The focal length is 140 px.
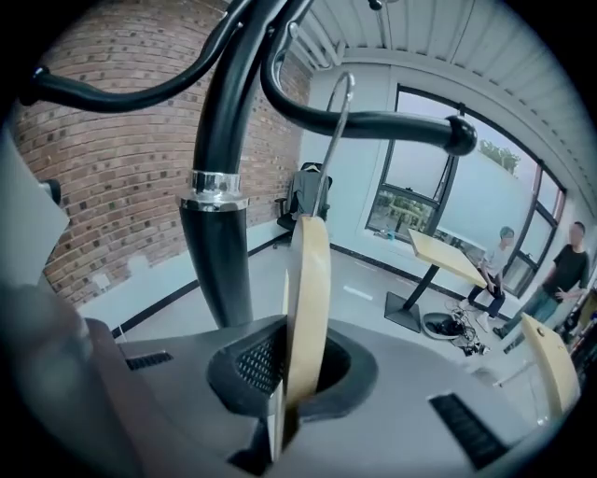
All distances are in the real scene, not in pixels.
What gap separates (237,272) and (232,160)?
0.086m

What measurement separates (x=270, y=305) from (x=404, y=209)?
7.080 feet

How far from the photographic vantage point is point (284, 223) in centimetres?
170.7

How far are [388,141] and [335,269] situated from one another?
1710 millimetres

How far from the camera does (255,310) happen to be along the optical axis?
42.51 inches

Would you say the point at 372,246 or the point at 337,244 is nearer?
the point at 372,246

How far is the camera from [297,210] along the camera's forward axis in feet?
6.344

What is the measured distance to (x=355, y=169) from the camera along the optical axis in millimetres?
1615

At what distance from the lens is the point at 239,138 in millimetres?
76

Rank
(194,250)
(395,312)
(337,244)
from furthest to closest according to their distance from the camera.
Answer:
(337,244) → (395,312) → (194,250)

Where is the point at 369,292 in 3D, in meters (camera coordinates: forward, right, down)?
(1.410, 0.784, 0.559)

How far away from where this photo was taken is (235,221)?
3.70 inches

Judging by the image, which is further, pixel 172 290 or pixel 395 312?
pixel 395 312

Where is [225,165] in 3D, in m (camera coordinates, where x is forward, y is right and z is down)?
(0.077, -0.047, -0.049)

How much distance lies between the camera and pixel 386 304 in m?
1.229

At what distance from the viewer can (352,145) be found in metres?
1.516

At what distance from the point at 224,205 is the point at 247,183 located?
1429 mm

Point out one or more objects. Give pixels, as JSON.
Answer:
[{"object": "pale wooden hanger", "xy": [308, 308]}]
